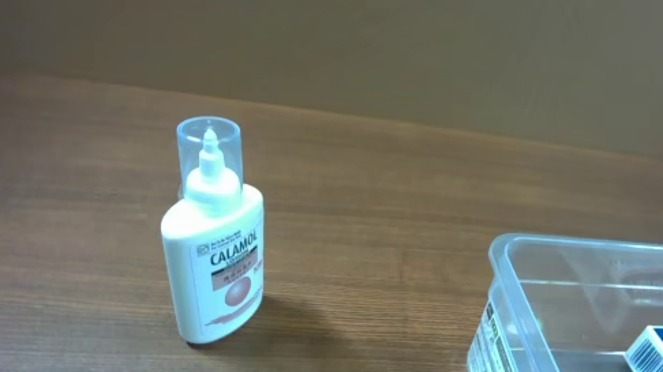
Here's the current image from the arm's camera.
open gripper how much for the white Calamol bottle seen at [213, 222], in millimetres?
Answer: roughly 57 millimetres
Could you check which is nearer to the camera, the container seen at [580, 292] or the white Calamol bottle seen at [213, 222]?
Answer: the white Calamol bottle
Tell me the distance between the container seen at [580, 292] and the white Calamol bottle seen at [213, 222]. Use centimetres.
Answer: roughly 22.9 centimetres
